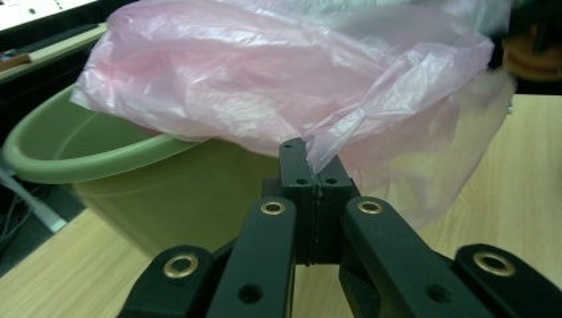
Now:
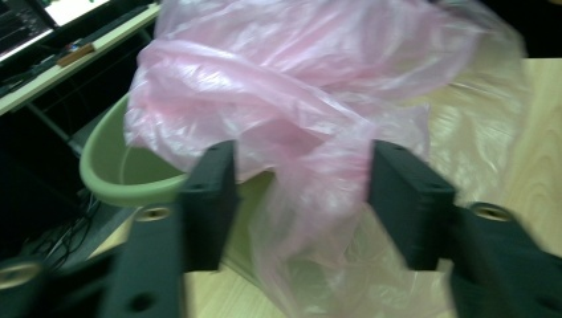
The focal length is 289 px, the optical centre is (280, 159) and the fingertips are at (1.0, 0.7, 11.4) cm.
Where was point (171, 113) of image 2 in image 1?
[131, 73]
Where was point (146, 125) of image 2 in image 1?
[105, 86]
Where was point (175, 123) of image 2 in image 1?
[135, 83]
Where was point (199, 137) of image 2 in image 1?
[158, 96]
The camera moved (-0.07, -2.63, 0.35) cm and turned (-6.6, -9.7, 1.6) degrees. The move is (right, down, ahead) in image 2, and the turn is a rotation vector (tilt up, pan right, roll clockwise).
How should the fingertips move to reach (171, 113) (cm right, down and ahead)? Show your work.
Same point in image 1: (131, 73)
Lens distortion: small
Without the rotation = (131, 73) rotated by (6.6, 9.7, -1.6) degrees = (181, 46)
Parallax in y = 46 - 113 = -67 px
Pixels from centre = 46 - 159 = -113 px
Depth = (focal length * move down - pixels from centre * move ahead) / parallax = (289 * (-2.63) - (-113) * 0.35) / (-67) = (-760.07 - (-39.55)) / (-67) = -720.52 / (-67) = 10.8 cm
Right of the camera = (x - centre x) * depth / focal length = (171 - 280) * 10.8 / 289 = -4.1 cm
Down from the camera = (y - centre y) * depth / focal length = (113 - 159) * 10.8 / 289 = -1.7 cm
Offset = (right, down, depth) - fingertips = (-4.1, -1.7, 10.8) - (1.0, 0.7, 11.4) = (-5.1, -2.4, -0.6) cm
Between the fingers? no
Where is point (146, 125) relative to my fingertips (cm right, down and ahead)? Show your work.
Same point in image 1: (105, 86)
Lens distortion: small
Without the rotation = (105, 86) rotated by (6.6, 9.7, -1.6) degrees = (159, 61)
Parallax in y = 61 - 125 = -64 px
Pixels from centre = 61 - 159 = -98 px
Depth = (focal length * move down - pixels from centre * move ahead) / parallax = (289 * (-2.63) - (-98) * 0.35) / (-64) = (-760.07 - (-34.3)) / (-64) = -725.77 / (-64) = 11.3 cm
Right of the camera = (x - centre x) * depth / focal length = (146 - 280) * 11.3 / 289 = -5.2 cm
Down from the camera = (y - centre y) * depth / focal length = (125 - 159) * 11.3 / 289 = -1.3 cm
Offset = (right, down, depth) - fingertips = (-5.2, -1.3, 11.3) - (1.0, 0.7, 11.4) = (-6.2, -2.0, -0.1) cm
Between the fingers? no
